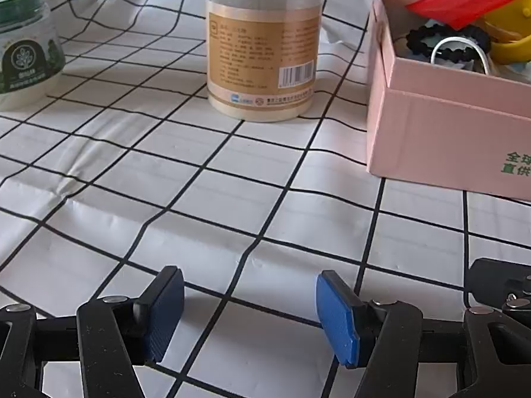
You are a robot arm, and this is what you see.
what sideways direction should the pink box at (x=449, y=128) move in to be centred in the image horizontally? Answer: left
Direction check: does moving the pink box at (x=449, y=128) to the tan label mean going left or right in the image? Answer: left
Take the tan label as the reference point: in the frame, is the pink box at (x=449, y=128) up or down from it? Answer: down
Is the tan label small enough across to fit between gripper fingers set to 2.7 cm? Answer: nope
